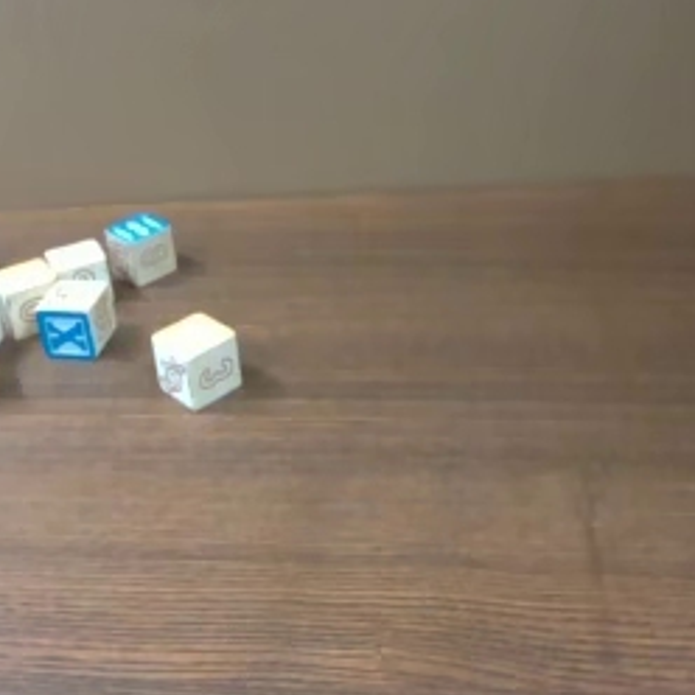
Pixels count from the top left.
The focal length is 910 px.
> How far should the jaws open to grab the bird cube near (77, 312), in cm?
3.8 centimetres.
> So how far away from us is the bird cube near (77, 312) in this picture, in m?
0.458 metres.
